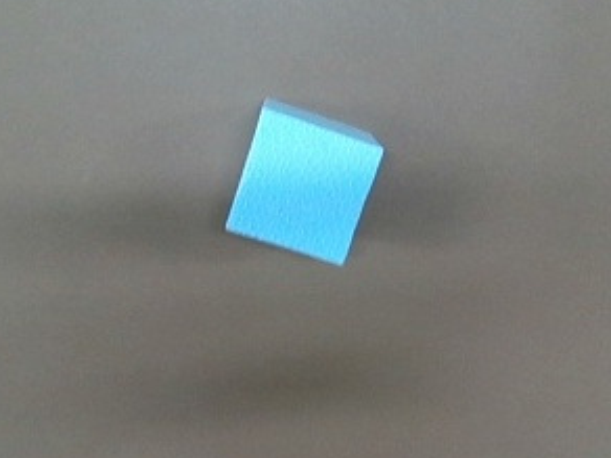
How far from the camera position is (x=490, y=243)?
0.453 meters

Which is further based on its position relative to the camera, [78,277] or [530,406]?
[530,406]

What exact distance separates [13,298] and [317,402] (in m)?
0.181

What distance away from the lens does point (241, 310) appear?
456 millimetres

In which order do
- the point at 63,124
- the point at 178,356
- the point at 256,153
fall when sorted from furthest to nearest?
the point at 178,356 → the point at 63,124 → the point at 256,153

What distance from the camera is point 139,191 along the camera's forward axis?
1.440ft

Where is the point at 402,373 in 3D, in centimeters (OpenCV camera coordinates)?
(5.7, 8.5, 46.9)

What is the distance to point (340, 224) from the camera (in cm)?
40.1

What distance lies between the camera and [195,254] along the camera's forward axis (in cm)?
44.8

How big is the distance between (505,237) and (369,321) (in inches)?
3.51

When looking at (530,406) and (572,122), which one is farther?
(530,406)

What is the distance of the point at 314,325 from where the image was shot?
460 millimetres

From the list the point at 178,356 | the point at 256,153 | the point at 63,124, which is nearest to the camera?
the point at 256,153

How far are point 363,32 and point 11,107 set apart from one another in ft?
0.602

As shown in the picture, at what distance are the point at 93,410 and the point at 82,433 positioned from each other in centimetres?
1.7

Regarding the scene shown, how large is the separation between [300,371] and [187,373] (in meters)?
0.065

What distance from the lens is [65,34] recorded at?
1.376ft

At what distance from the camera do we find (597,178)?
0.448 metres

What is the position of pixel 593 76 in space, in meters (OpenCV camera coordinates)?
(0.151, -0.079, 0.436)

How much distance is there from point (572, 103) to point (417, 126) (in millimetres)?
83

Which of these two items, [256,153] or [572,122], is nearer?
[256,153]

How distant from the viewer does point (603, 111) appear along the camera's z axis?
440 mm

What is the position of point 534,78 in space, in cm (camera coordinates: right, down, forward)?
(12.0, -7.8, 43.5)
